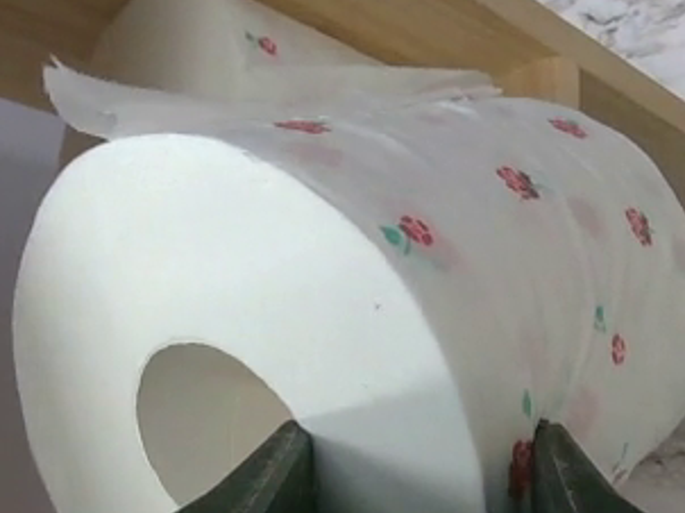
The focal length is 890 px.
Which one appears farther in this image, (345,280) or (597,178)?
(597,178)

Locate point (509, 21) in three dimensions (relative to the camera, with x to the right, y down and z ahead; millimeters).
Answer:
(55, -77, 292)

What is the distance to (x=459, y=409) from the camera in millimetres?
121

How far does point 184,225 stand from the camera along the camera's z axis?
0.143 m

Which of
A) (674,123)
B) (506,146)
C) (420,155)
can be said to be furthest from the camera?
(674,123)

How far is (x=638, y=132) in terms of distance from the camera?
0.370m

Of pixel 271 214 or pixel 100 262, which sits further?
pixel 100 262

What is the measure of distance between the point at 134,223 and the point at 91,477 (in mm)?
57

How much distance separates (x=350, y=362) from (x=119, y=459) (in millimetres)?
63

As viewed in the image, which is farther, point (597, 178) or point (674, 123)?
point (674, 123)

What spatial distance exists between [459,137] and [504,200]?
0.018m

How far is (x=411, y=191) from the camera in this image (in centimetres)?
14.2

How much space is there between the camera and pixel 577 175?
0.621ft

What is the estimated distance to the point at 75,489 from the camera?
0.180 m

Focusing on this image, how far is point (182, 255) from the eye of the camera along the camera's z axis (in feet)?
0.476

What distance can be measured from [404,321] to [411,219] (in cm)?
1.9

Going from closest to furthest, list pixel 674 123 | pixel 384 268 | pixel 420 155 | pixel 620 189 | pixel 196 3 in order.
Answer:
pixel 384 268 < pixel 420 155 < pixel 620 189 < pixel 196 3 < pixel 674 123

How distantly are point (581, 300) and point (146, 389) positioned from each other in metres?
0.081

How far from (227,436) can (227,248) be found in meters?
0.046

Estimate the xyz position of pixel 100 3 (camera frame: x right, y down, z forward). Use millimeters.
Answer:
(-75, -79, 300)

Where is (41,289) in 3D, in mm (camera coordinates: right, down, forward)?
(-54, 6, 169)

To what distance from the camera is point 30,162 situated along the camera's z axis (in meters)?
0.515

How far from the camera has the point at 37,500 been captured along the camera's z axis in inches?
18.84
